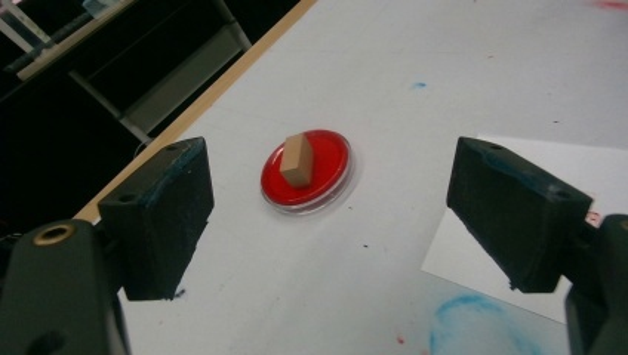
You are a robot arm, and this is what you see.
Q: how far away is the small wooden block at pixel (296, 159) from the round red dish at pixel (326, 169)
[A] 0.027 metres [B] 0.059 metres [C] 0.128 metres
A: [A] 0.027 metres
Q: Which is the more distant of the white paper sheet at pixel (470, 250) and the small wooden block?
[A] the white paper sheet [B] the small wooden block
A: [B] the small wooden block
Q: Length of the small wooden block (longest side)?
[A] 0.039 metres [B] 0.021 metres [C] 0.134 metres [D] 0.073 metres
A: [A] 0.039 metres
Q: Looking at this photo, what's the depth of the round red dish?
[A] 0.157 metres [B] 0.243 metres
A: [B] 0.243 metres
